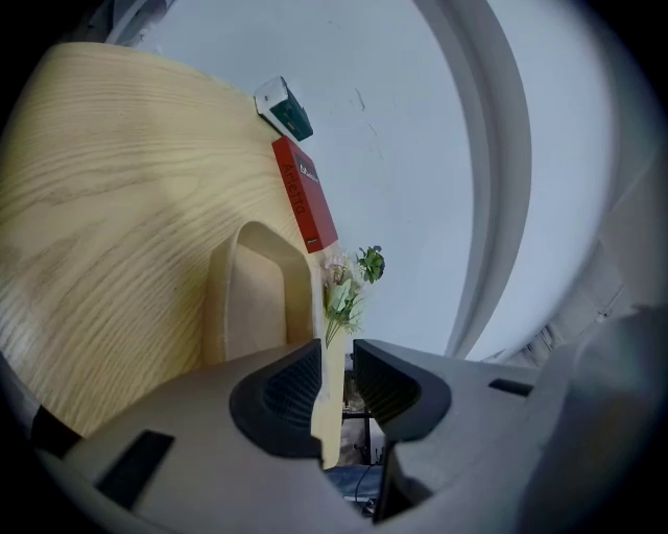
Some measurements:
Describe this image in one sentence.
A fisheye view past a gripper's dark-tipped jaws shows a light wood-grain table with an open tan tray, a red box, a green and white box and some flowers along its edge by a pale wall.
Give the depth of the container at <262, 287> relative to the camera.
From where the picture was taken, the container at <262, 287> is about 6.4 in away.
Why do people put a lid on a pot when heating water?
The lid traps heat and steam, so the water boils sooner and uses less energy.
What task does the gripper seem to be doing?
It's hard to be sure from one frame, but it seems to be handling or arranging things on the table, with its jaws near the flowers and the tray.
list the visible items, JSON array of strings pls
["gripper jaws", "wood-grain table", "open tan tray", "red box", "green and white box", "flowers with green leaves", "pale wall"]
